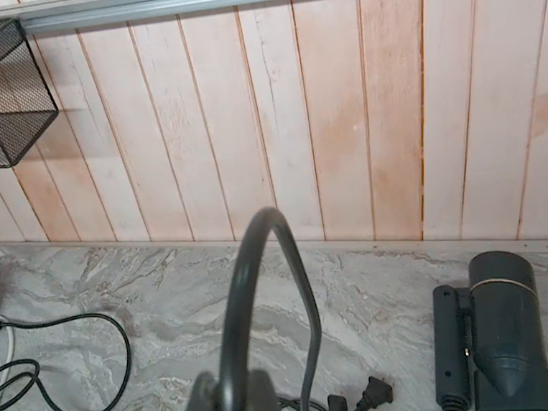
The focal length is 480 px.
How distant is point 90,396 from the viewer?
62.8cm

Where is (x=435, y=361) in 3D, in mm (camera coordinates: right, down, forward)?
(171, 150, 566)

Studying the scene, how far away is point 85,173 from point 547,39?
0.65 m

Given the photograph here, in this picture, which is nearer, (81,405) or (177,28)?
(177,28)

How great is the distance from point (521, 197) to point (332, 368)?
1.025 feet

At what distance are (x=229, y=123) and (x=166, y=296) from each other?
0.825ft

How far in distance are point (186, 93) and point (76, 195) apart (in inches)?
11.55

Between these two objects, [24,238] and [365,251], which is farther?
[24,238]

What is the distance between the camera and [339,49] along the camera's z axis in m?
0.56

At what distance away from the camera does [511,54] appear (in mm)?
532

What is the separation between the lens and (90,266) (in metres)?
0.78

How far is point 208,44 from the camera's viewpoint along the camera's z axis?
58.3 centimetres

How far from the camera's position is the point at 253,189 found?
0.72 meters

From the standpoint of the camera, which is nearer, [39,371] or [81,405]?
[81,405]

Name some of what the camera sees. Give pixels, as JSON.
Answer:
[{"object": "black cord", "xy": [240, 296]}]

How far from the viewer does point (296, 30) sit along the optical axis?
1.816 ft

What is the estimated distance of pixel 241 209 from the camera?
0.75 m

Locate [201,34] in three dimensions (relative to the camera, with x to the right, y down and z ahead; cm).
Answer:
(-9.3, -20.1, 57.6)
